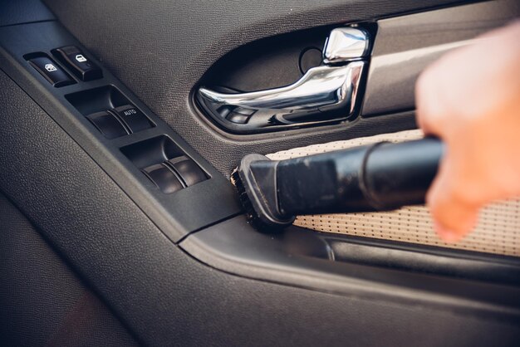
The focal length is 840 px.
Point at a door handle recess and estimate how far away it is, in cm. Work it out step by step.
Location: (300, 95)
Edge pixels: (220, 122), (365, 64)
Span in pixels = sqrt((365 - 220)^2 + (122 - 64)^2) = 156 px
Actual span ≈ 11.3 cm
Depth = focal length * actual span / span in pixels = 840 * 11.3 / 156 = 60.8 cm
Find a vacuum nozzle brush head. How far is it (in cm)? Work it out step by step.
Location: (260, 193)
Edge pixels: (247, 155), (273, 232)
Span in pixels = sqrt((273 - 247)^2 + (232 - 155)^2) = 81 px
Actual span ≈ 5.7 cm
Depth = focal length * actual span / span in pixels = 840 * 5.7 / 81 = 59.1 cm
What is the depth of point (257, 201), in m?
0.583
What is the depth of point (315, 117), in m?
0.608
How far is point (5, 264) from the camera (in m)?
0.626
